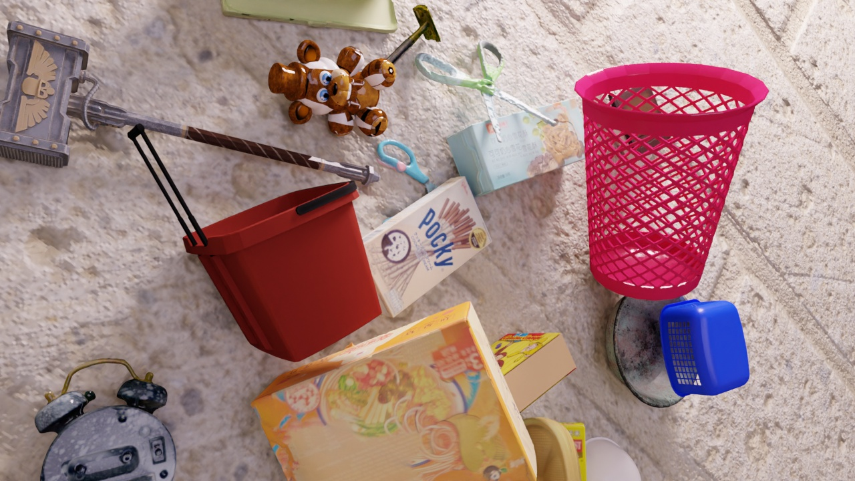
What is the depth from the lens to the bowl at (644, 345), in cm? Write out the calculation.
Edge pixels: (644, 300), (645, 403)
True size across the view ≈ 13.1 cm
Size in pixels = √((645 − 644)² + (403 − 300)²) = 103 px
Focal length ≈ 610 px
Depth = focal length × true size ÷ size in pixels = 610 × 13.1 ÷ 103 = 77.6 cm
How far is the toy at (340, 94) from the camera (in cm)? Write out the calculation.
Edge pixels: (268, 79), (395, 79)
True size across the view ≈ 12.2 cm
Size in pixels = 395 − 268 = 127 px
Depth = focal length × true size ÷ size in pixels = 610 × 12.2 ÷ 127 = 58.6 cm
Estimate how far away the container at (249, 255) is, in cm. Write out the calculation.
Edge pixels: (141, 124), (256, 348)
True size across the view ≈ 20.4 cm
Size in pixels = √((256 − 141)² + (348 − 124)²) = 252 px
Depth = focal length × true size ÷ size in pixels = 610 × 20.4 ÷ 252 = 49.4 cm
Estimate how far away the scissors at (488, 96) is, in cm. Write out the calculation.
Edge pixels: (415, 57), (557, 123)
True size across the view ≈ 17.2 cm
Size in pixels = √((557 − 415)² + (123 − 57)²) = 157 px
Depth = focal length × true size ÷ size in pixels = 610 × 17.2 ÷ 157 = 66.8 cm
